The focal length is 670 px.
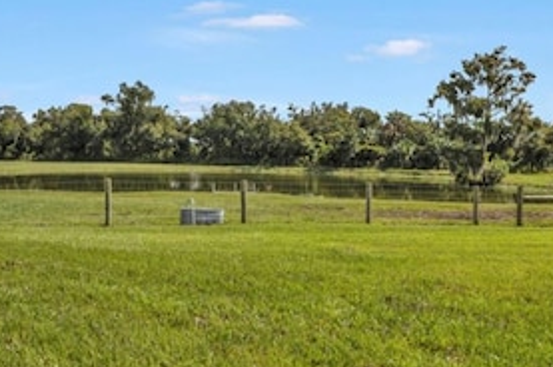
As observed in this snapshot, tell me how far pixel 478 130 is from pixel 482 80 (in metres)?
3.49

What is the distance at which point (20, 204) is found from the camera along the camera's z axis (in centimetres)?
2185

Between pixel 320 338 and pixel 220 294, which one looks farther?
pixel 220 294

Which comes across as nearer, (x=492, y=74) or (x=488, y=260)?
(x=488, y=260)

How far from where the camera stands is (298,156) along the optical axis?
7230cm

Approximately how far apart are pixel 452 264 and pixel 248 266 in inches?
87.7

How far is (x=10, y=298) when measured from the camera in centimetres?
569

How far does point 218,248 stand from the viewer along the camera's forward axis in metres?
9.11

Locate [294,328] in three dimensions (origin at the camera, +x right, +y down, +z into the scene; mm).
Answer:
(111, 1036, 4856)

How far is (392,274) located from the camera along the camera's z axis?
22.3 ft

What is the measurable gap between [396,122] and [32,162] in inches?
1651

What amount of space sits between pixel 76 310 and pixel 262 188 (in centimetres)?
3347

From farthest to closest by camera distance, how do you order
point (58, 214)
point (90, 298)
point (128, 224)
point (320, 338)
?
1. point (58, 214)
2. point (128, 224)
3. point (90, 298)
4. point (320, 338)

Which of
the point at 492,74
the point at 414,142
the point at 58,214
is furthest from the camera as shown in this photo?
the point at 414,142

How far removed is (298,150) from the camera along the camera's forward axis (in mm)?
71971

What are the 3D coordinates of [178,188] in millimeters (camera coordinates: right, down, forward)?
(-5387, 283, 35934)

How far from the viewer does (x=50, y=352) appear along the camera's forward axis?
4291mm

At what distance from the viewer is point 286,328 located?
15.9 ft

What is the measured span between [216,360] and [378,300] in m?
1.93

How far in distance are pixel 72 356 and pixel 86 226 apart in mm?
10750

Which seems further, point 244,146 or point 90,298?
point 244,146

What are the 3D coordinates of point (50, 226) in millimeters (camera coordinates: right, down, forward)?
(-5109, 979, 14605)

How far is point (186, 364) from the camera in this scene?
13.4 feet
